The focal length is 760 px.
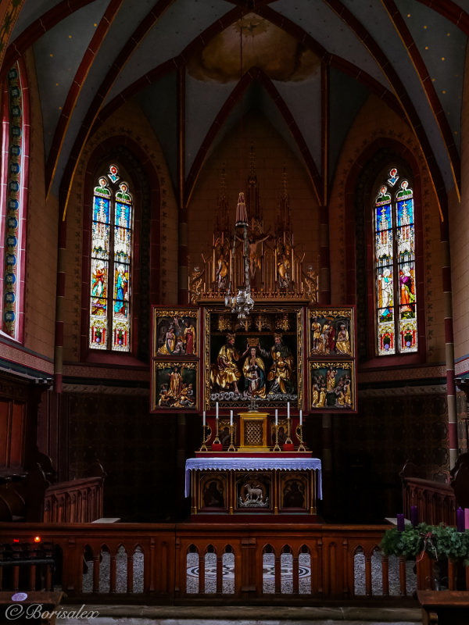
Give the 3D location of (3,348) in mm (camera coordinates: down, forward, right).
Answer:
(626, 13141, -3979)

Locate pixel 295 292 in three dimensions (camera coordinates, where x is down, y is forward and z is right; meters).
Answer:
(-0.41, 15.63, 1.26)

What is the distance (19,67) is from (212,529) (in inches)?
408

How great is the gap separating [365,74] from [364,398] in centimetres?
748

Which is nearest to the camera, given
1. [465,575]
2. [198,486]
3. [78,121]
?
[465,575]

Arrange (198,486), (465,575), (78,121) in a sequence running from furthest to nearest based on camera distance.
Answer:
(78,121) → (198,486) → (465,575)

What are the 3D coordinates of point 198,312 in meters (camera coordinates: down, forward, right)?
(0.01, 15.56, -0.73)

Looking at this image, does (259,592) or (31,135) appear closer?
(259,592)

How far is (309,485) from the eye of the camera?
1421cm

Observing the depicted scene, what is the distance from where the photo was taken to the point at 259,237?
15.3 meters

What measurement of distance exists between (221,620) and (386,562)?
182 centimetres

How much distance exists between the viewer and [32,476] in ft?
32.9

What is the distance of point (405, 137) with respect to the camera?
710 inches

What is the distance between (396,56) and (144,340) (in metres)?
8.69

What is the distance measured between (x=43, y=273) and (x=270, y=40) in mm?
7636

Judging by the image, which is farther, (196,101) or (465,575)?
(196,101)

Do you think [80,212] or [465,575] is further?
[80,212]

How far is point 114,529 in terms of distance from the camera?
8.07 m

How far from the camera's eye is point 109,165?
1878 centimetres

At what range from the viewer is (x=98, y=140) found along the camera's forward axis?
18.2 meters

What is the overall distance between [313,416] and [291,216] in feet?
15.8

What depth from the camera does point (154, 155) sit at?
19234mm

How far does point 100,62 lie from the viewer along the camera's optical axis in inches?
635
